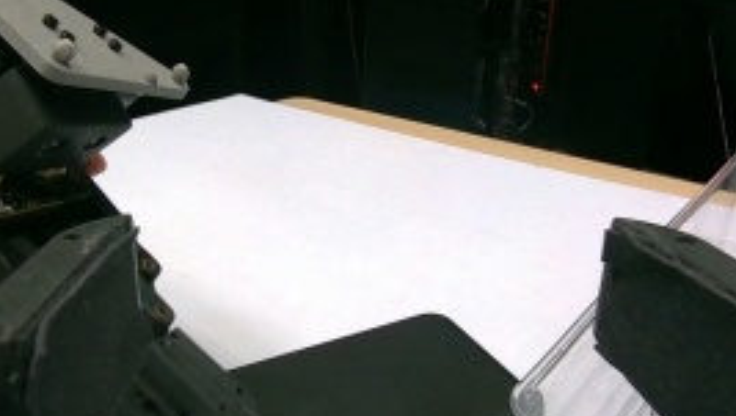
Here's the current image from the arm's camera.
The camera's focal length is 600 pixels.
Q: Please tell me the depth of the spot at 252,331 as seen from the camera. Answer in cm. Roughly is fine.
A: 30cm.
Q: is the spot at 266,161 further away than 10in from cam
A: Yes.
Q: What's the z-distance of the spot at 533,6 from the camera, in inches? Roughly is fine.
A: 79in.
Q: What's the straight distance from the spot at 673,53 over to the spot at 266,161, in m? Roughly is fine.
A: 1.43m.
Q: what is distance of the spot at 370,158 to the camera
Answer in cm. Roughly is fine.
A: 53cm.
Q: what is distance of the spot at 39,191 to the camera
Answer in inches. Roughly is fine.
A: 7in.
